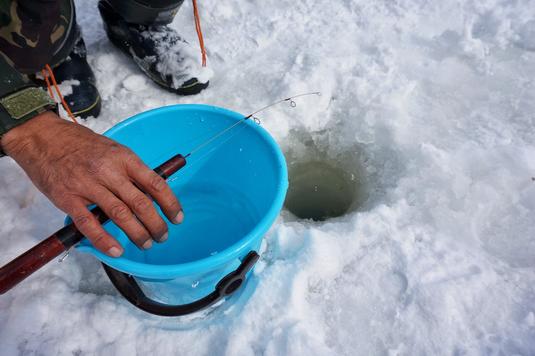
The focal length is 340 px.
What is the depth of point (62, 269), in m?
0.499
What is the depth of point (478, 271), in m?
0.477
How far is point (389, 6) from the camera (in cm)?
81.7
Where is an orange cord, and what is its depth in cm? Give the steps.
Position in the image: (57, 90)
Edges: (43, 69), (76, 123)
Size in the image = sqrt((76 - 43)^2 + (123 - 69)^2) = 63 px
Physical size ≈ 11.0 cm
Distance from the camera = focal length * physical size / size in the image = 340 * 11.0 / 63 = 59.4 cm
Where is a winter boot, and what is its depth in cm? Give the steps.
Position in the image: (79, 83)
Edges: (76, 41), (87, 117)
Size in the image = sqrt((87 - 76)^2 + (117 - 41)^2) = 77 px
Physical size ≈ 14.2 cm
Distance from the camera = focal length * physical size / size in the image = 340 * 14.2 / 77 = 62.7 cm
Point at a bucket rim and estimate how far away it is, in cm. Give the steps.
Position in the image: (224, 253)
Edges: (140, 276), (269, 134)
Size in the image = sqrt((269 - 140)^2 + (276 - 134)^2) = 192 px
Physical size ≈ 19.9 cm
Distance from the camera = focal length * physical size / size in the image = 340 * 19.9 / 192 = 35.2 cm
